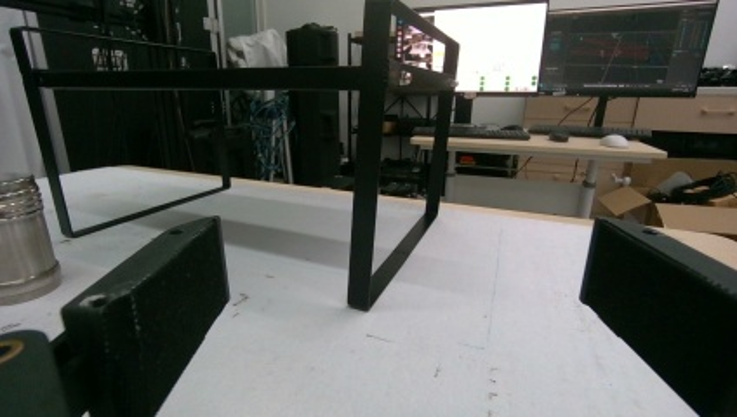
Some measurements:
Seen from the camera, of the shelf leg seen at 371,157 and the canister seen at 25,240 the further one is the canister.
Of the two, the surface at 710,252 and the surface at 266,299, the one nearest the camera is the surface at 266,299.
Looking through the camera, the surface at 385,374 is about 18.7 cm away.
